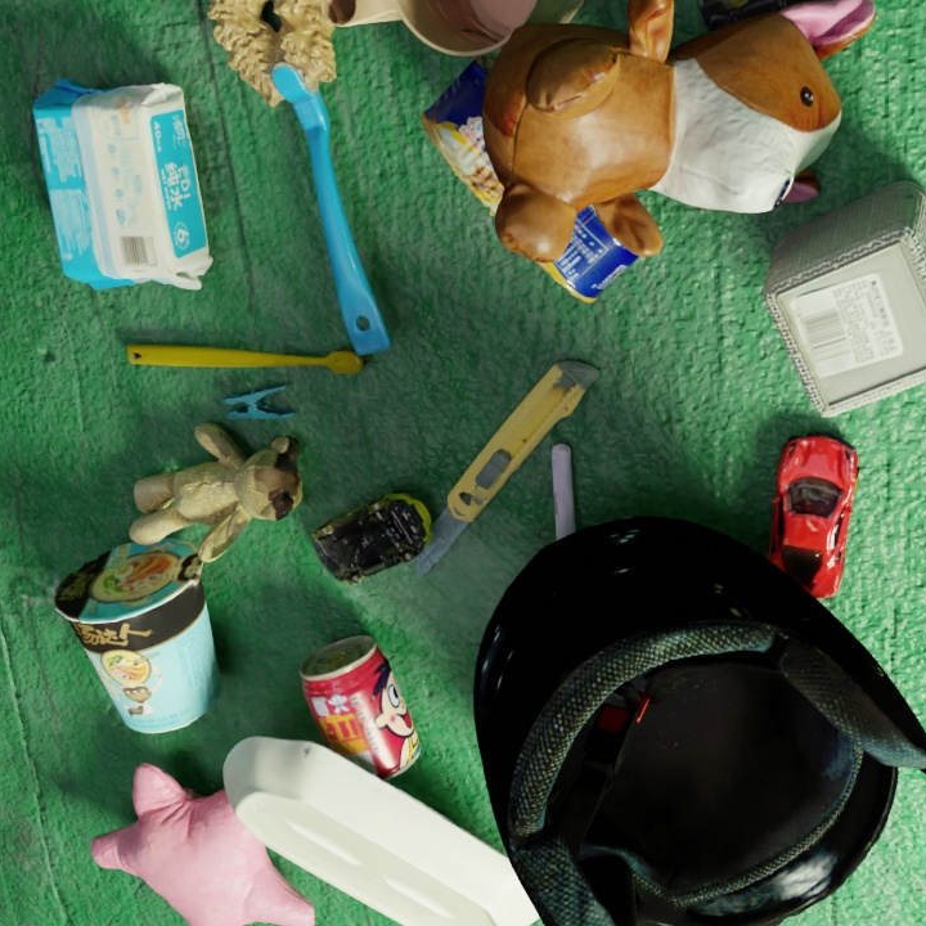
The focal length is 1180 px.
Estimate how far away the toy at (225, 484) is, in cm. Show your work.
Opposite edges: (133, 493), (302, 493)
Actual size ≈ 12.3 cm
Apparent size = 302 - 133 = 169 px
Depth = focal length · actual size / apparent size = 1180 · 12.3 / 169 = 85.9 cm
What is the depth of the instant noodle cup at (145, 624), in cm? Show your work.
Opposite edges: (135, 543), (135, 731)
Actual size ≈ 14.3 cm
Apparent size = 731 - 543 = 188 px
Depth = focal length · actual size / apparent size = 1180 · 14.3 / 188 = 89.8 cm
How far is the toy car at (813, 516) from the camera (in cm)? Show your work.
Opposite edges: (836, 438), (811, 594)
Actual size ≈ 9.7 cm
Apparent size = √((836 - 811)² + (594 - 438)²) = 158 px
Depth = focal length · actual size / apparent size = 1180 · 9.7 / 158 = 72.4 cm
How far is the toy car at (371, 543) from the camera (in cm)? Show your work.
Opposite edges: (320, 560), (429, 512)
Actual size ≈ 8.5 cm
Apparent size = √((429 - 320)² + (560 - 512)²) = 119 px
Depth = focal length · actual size / apparent size = 1180 · 8.5 / 119 = 84.3 cm
